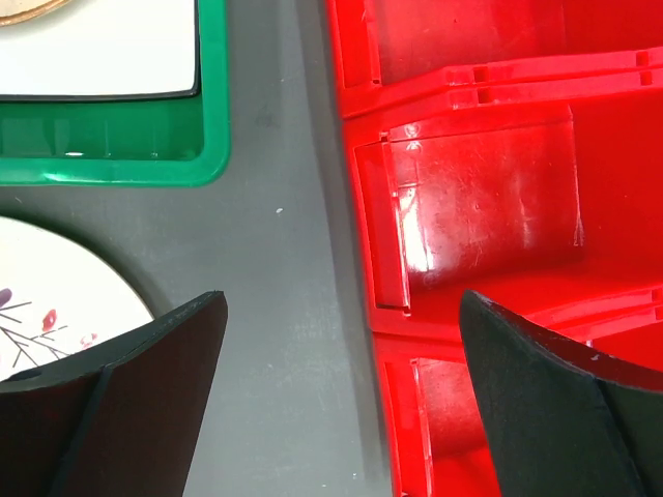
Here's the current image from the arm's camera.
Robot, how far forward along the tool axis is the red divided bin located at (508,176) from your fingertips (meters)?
0.134 m

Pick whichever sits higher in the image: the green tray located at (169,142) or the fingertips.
the green tray located at (169,142)

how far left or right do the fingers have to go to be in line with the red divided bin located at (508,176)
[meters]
0.114 m to the right

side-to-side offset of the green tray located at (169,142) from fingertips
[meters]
0.099 m to the left

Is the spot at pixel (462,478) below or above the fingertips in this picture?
below

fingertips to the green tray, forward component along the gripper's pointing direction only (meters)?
0.114 m

